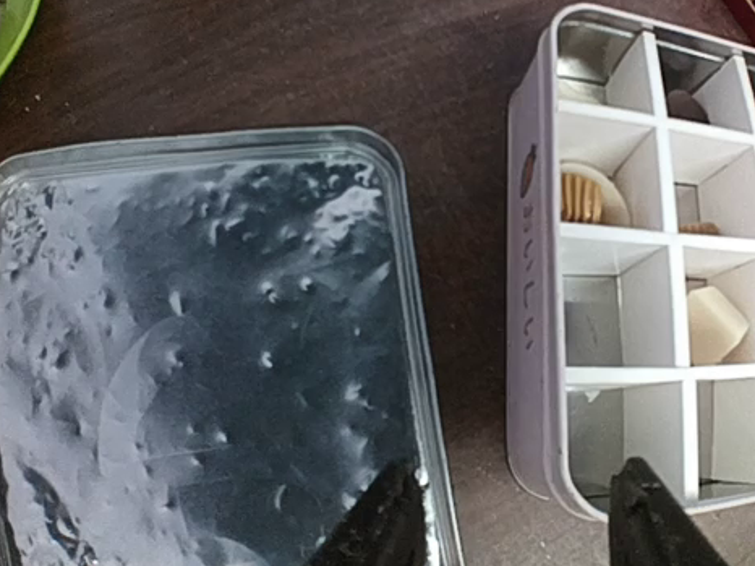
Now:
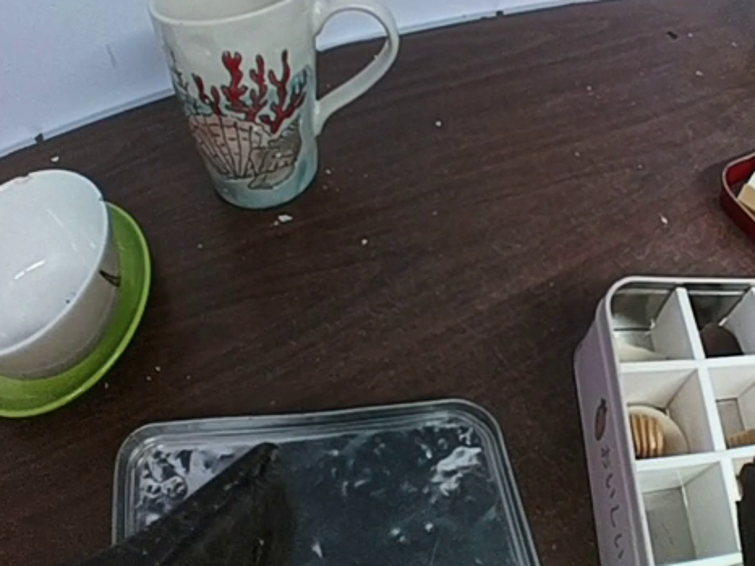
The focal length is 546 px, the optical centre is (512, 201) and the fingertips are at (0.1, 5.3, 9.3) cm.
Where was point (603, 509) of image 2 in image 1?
[517, 285]
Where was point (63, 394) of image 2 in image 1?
out of view
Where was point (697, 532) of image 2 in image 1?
[627, 332]
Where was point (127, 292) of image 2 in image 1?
[12, 12]
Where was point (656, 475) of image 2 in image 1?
[587, 249]
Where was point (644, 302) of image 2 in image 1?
[602, 47]
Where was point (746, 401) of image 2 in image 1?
[708, 190]
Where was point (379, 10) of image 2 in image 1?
out of view
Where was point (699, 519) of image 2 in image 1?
[632, 317]
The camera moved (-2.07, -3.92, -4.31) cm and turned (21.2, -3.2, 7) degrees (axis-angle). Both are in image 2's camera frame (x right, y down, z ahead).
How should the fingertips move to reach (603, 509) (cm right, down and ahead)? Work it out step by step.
Same point in image 1: (517, 285)
Lens distortion: too large to triangulate
Depth ≈ 21.7 cm
Right of the camera ≈ 4.1 cm
Down from the camera ≈ 13.9 cm
Offset = (right, down, depth) − fingertips = (4.1, 13.9, 21.7) − (0.1, 5.3, 9.3) = (4.0, 8.6, 12.4) cm
Is that point where the fingertips would close? no
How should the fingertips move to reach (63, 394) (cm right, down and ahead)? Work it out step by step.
Same point in image 1: out of view, so can't triangulate
Depth ≈ 19.6 cm
Right of the camera ≈ -22.3 cm
Down from the camera ≈ 9.6 cm
Offset = (right, down, depth) − fingertips = (-22.3, 9.6, 19.6) − (0.1, 5.3, 9.3) = (-22.4, 4.3, 10.3) cm
Is that point where the fingertips would close? no
